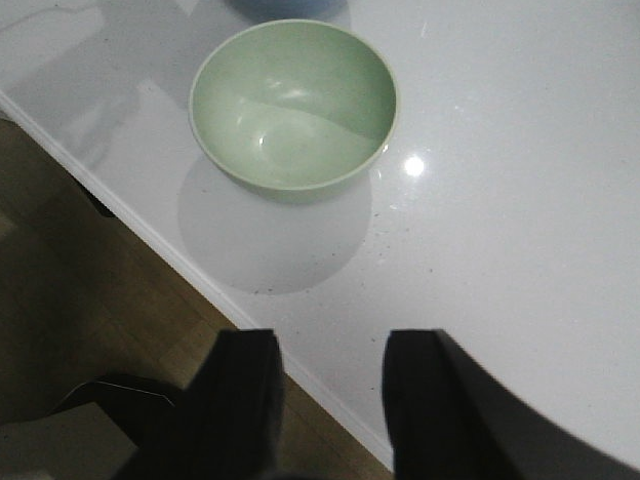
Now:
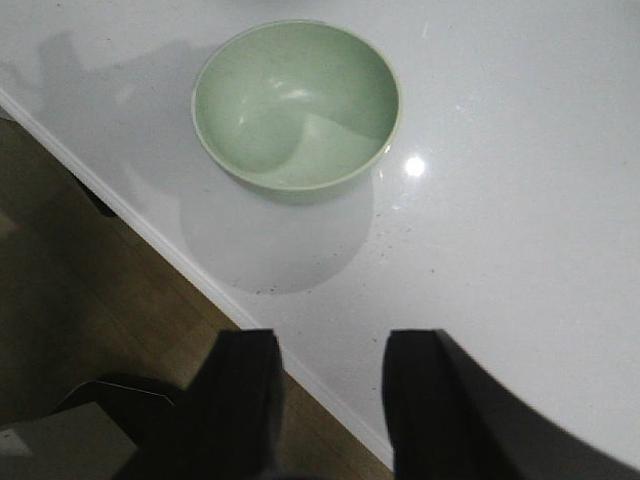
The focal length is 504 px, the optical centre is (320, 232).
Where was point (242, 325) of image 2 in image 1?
[241, 326]
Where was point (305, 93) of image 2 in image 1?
[302, 93]
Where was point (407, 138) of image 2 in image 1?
[406, 138]
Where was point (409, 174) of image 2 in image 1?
[408, 174]
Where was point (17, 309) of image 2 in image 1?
[17, 309]
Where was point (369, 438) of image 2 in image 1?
[368, 438]
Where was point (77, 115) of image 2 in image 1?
[75, 115]
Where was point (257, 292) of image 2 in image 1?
[256, 293]
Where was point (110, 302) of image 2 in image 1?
[109, 302]
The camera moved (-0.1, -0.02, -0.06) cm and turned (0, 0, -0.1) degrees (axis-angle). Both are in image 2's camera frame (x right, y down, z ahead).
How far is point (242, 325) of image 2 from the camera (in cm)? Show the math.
In image 1: (241, 326)
Lens distortion: small
Corrected for the turn = (241, 326) rotated by (0, 0, 0.1) degrees = (241, 326)
Shift in x = 241 - 242 = -1 px, too small to triangulate
Depth by eye ≈ 32.5 cm
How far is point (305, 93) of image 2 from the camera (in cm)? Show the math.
In image 1: (302, 93)
Lens distortion: small
Corrected for the turn = (302, 93) rotated by (0, 0, 0.1) degrees = (302, 93)
Shift in x = 302 - 305 = -3 px, too small to triangulate
Depth by eye ≈ 37.3 cm
